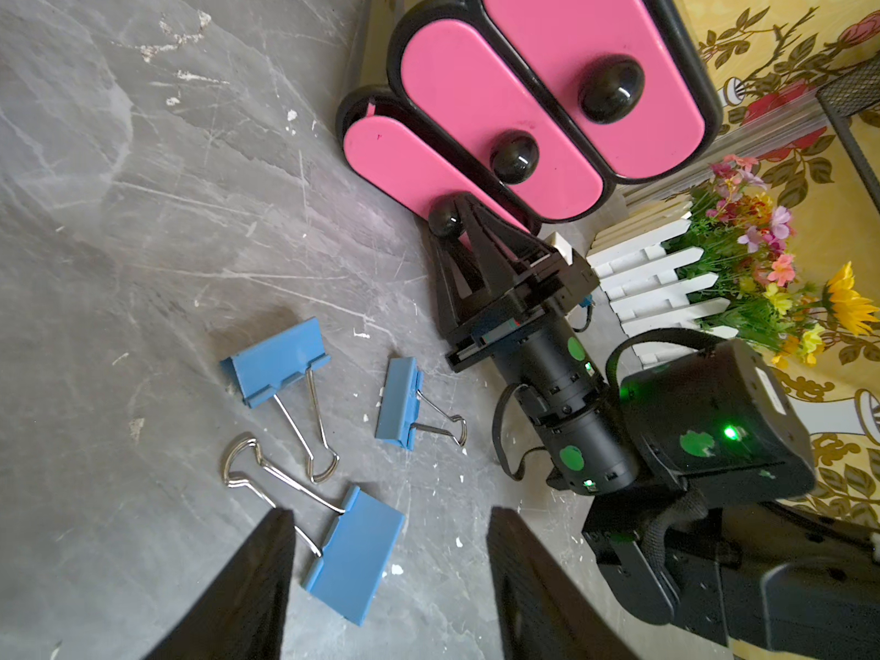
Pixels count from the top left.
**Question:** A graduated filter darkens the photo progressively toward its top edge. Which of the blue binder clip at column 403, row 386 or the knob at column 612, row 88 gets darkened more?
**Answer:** The knob

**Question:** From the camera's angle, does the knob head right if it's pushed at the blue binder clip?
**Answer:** No

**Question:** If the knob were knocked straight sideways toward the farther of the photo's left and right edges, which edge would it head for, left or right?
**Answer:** Left

